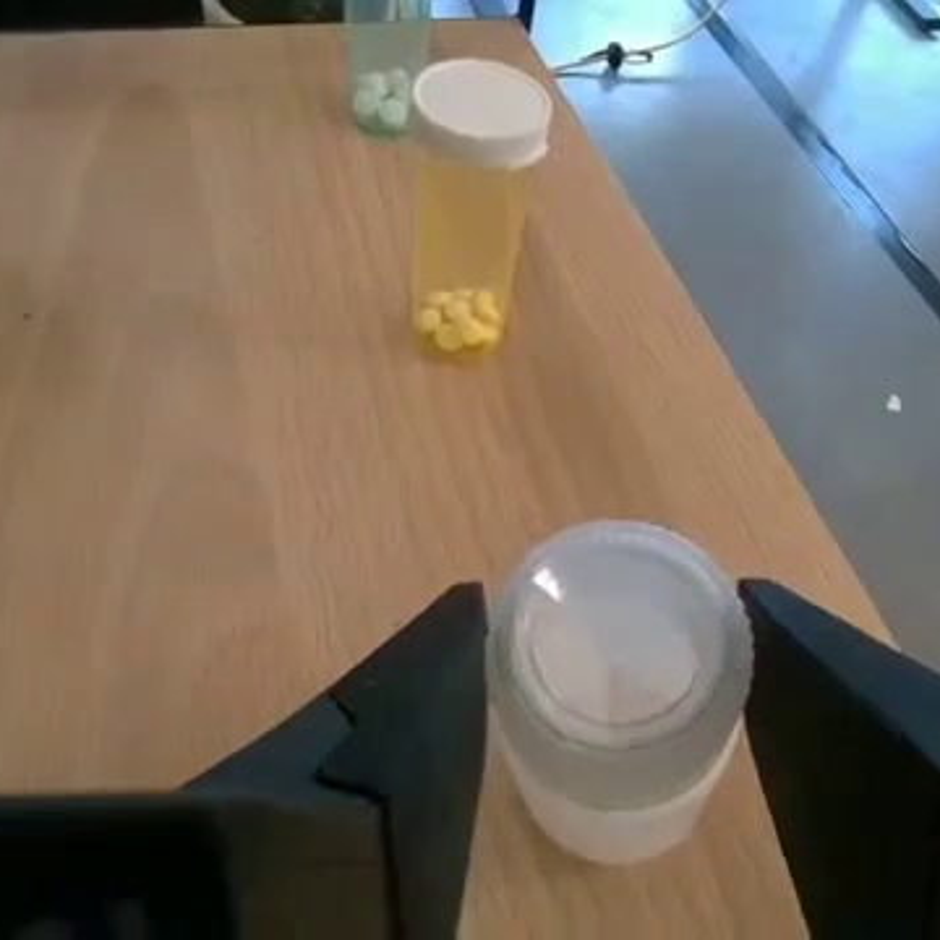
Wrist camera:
Prompt: Suppose the lens faces north horizontally: is the white bottle at pixel (620,693) more to the west or east of the image centre?
Response: east

Prompt: When handing tools across in bottom-to-top image order, which of the cap at pixel (609,627) or the yellow bottle at pixel (471,212) passes over last?
Response: the yellow bottle

Prompt: Slicing the image top to bottom at a point between the yellow bottle at pixel (471,212) and the white bottle at pixel (620,693), would the white bottle at pixel (620,693) be in the left or right half?
Response: right

Prompt: If the gripper were lined up over the cap at pixel (609,627) but meant to reach the pale green bottle at pixel (385,61), which way should it shift in the image, right or left?
Response: left

Prompt: If you set aside whichever of the white bottle at pixel (620,693) and the yellow bottle at pixel (471,212) is farther from the camera, is the yellow bottle at pixel (471,212) what remains?
Response: no

Prompt: In which direction, rightward or leftward from the camera, would a sideways sweep of the pale green bottle at pixel (385,61) bring it into contact with the cap at pixel (609,627)?
Response: rightward

